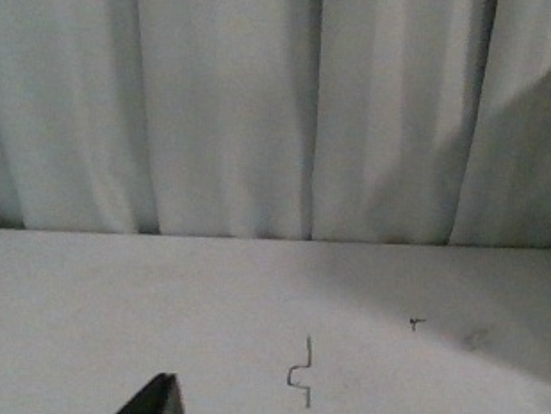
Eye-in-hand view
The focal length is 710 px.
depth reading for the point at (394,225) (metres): 0.593
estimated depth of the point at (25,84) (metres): 0.538
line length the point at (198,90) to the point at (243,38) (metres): 0.052
